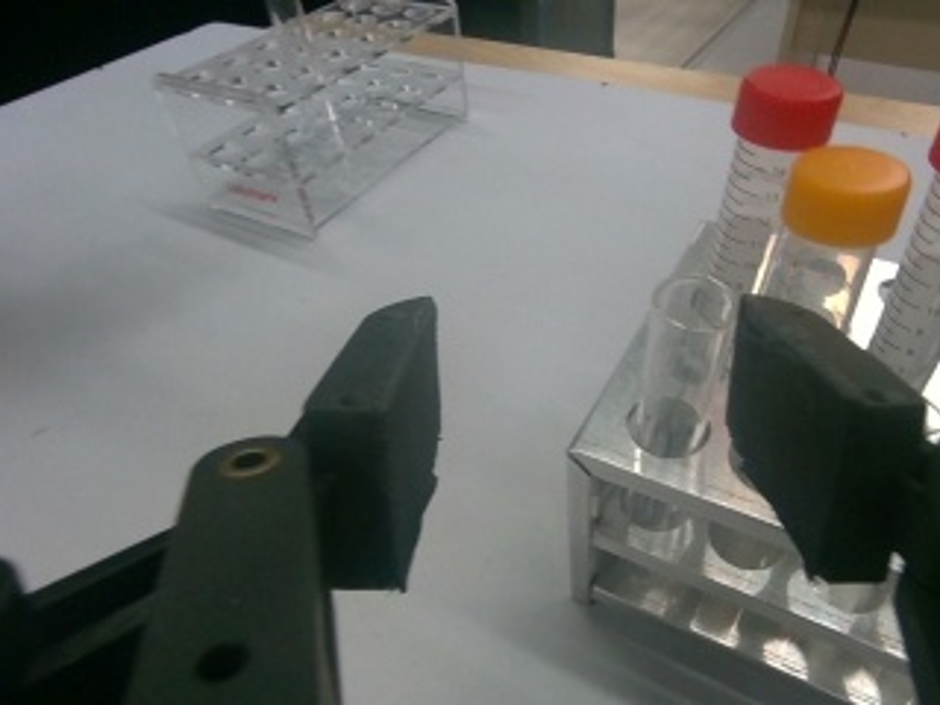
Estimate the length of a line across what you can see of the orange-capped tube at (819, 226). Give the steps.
Physical size ≈ 1.7 cm
Edge pixels: (781, 214), (876, 245)
Size in pixels = sqrt((876 - 781)^2 + (245 - 214)^2) = 100 px
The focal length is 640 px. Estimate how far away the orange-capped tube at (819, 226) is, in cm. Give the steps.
Distance from the camera = focal length * physical size / size in pixels = 640 * 1.7 / 100 = 10.9 cm
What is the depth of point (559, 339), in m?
0.274
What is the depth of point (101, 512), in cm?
21.8
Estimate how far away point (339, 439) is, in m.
0.072
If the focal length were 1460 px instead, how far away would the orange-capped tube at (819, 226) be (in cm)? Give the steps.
Distance from the camera = focal length * physical size / size in pixels = 1460 * 1.7 / 100 = 24.8 cm
